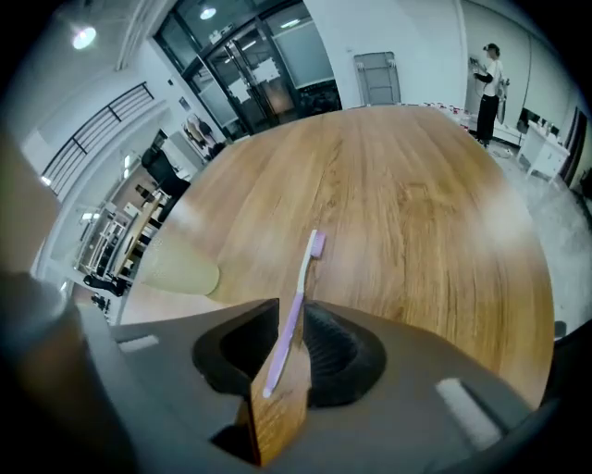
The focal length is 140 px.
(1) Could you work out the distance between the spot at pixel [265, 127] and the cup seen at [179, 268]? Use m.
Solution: 3.820 m
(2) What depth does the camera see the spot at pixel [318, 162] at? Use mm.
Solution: 241 mm
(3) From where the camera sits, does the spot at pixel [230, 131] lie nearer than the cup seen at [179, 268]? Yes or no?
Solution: no
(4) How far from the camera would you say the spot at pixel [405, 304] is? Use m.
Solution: 0.091 m
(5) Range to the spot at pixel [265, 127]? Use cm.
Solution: 288.6 cm
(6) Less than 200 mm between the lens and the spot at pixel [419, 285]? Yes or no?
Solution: yes
